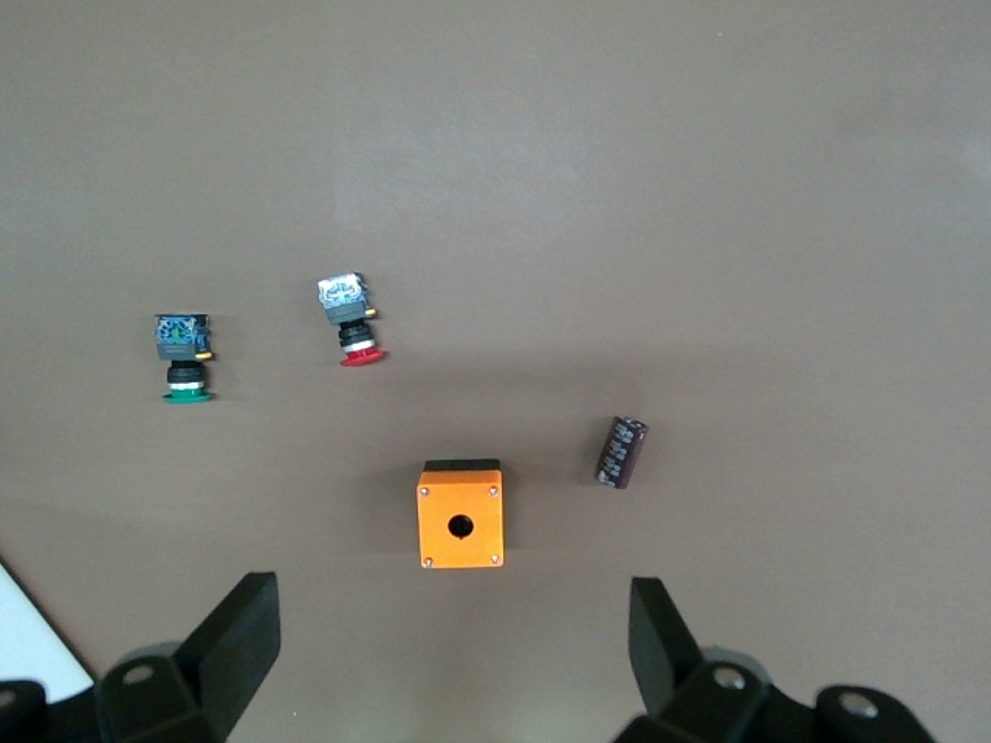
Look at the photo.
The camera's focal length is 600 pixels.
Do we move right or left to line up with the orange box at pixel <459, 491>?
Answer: left
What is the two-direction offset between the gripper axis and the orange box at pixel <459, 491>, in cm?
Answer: left: 2.0 cm; down: 8.0 cm
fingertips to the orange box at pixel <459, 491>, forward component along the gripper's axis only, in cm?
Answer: roughly 34.1 cm
